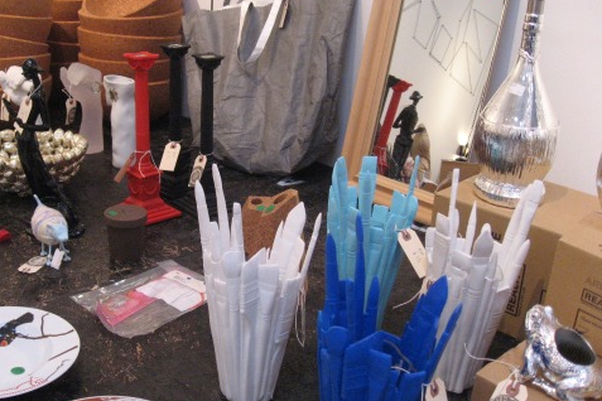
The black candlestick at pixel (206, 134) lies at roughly 6.2 ft from the camera.
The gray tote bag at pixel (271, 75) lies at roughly 6.7 ft from the camera.
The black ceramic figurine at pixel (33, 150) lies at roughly 5.9 ft from the camera.
